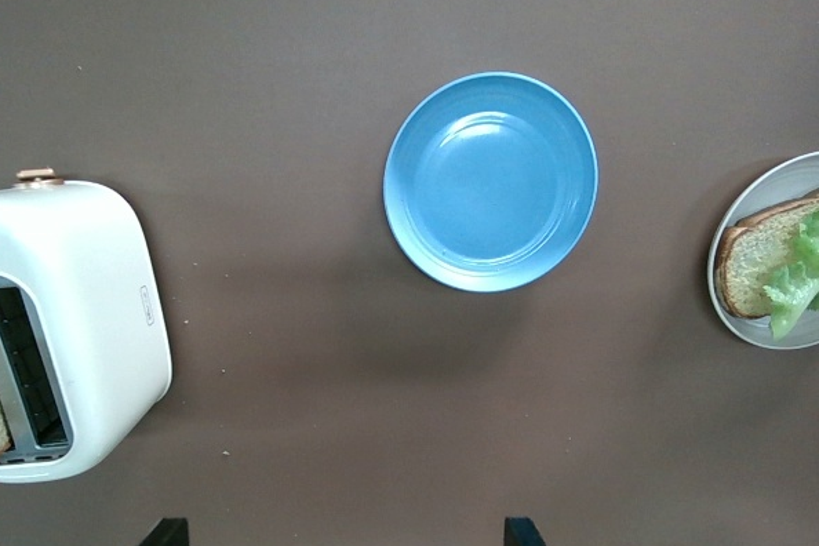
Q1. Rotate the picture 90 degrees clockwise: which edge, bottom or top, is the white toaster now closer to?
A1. top

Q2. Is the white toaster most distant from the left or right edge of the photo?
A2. right

